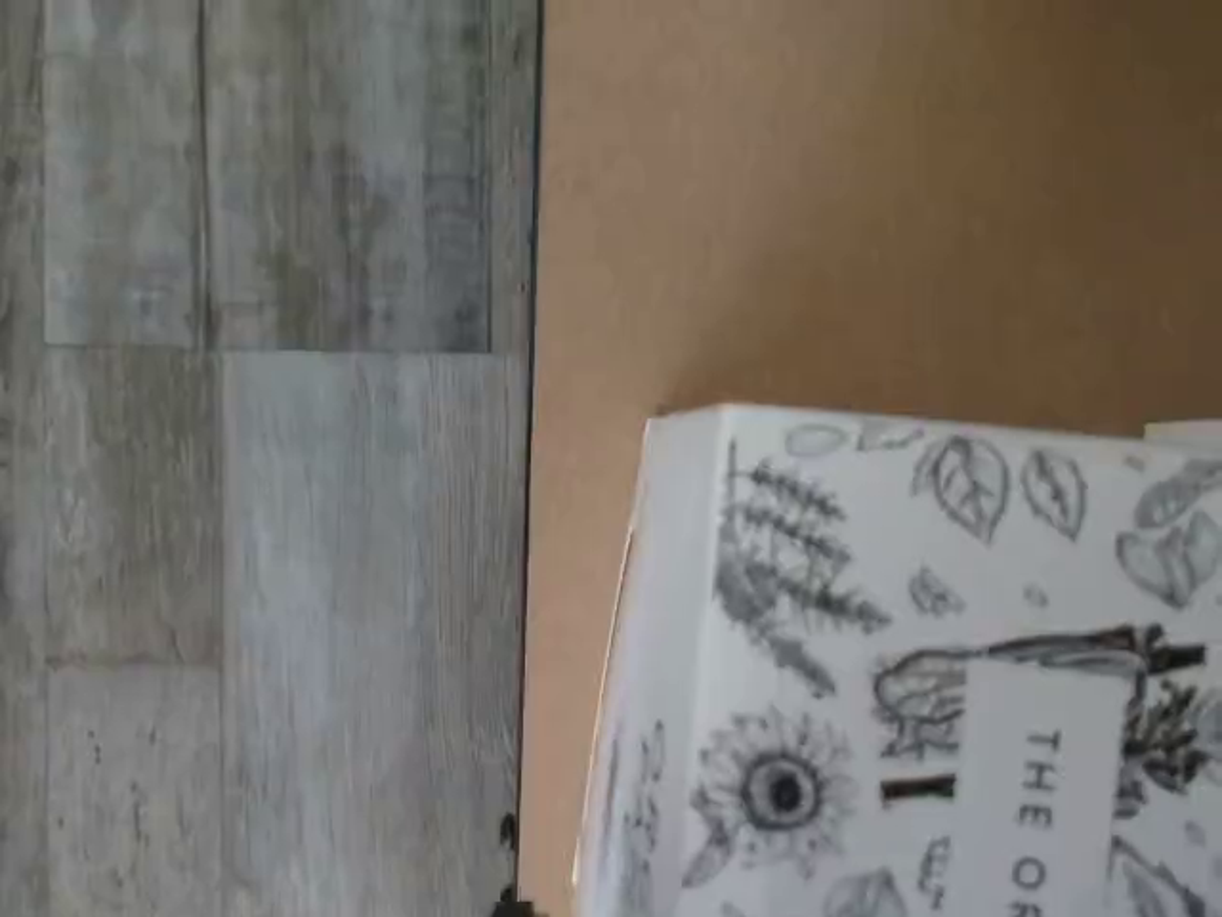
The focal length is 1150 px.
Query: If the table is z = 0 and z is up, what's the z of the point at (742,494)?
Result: 18.2 cm
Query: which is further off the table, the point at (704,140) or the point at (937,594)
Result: the point at (937,594)
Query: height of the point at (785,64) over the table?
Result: 0.0 cm
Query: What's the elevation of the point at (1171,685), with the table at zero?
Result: 18.6 cm
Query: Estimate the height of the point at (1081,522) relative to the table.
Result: 18.5 cm
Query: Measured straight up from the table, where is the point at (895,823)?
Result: 18.6 cm
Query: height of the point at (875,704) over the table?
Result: 18.5 cm
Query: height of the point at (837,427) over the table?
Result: 18.3 cm
